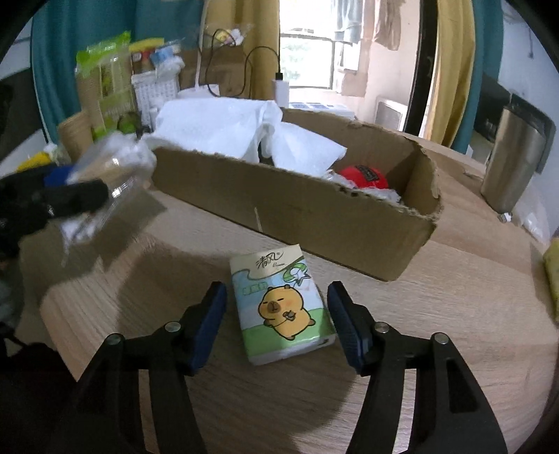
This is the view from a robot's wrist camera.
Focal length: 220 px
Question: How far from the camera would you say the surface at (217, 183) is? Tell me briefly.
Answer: Maybe 147 mm.

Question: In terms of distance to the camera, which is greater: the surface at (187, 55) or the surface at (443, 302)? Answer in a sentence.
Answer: The surface at (187, 55) is farther.

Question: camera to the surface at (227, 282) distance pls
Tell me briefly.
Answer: Looks like 142 mm.

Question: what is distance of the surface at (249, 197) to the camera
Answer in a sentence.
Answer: It's 142 mm away.

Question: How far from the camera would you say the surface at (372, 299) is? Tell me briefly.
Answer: About 130 mm.

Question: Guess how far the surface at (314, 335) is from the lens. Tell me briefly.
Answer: Roughly 95 mm.

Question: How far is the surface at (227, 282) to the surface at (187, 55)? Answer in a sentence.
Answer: It's about 500 mm.

